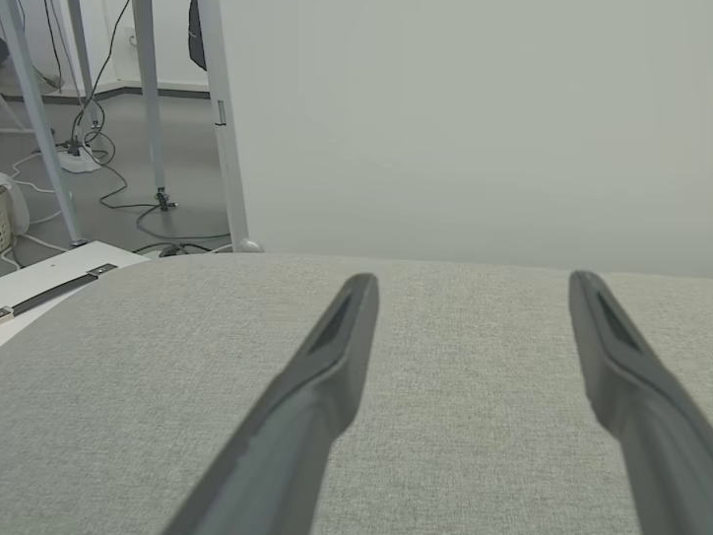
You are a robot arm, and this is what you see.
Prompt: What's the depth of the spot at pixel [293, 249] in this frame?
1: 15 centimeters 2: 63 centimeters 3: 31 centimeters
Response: 2: 63 centimeters

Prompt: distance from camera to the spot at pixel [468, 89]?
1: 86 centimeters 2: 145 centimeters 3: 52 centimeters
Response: 3: 52 centimeters

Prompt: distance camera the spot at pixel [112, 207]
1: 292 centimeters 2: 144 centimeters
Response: 2: 144 centimeters

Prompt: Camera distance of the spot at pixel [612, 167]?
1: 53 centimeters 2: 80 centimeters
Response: 1: 53 centimeters

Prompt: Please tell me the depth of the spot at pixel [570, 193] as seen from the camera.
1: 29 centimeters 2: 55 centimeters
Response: 2: 55 centimeters

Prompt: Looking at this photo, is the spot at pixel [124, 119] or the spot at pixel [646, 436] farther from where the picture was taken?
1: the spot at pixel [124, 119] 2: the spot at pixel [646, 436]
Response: 1: the spot at pixel [124, 119]

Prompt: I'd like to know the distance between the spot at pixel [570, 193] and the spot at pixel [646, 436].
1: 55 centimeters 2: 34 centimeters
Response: 1: 55 centimeters

